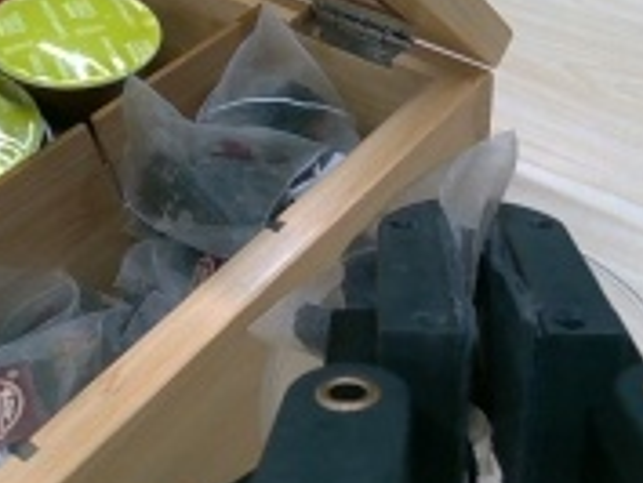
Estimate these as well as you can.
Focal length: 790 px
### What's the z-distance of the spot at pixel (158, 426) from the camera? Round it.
17 cm

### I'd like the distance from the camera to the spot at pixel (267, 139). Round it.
22 cm

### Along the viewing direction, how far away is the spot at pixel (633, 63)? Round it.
34 cm

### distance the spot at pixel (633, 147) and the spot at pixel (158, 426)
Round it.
22 cm

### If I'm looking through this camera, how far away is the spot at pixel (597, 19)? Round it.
36 cm

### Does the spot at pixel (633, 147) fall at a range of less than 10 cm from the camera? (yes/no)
No

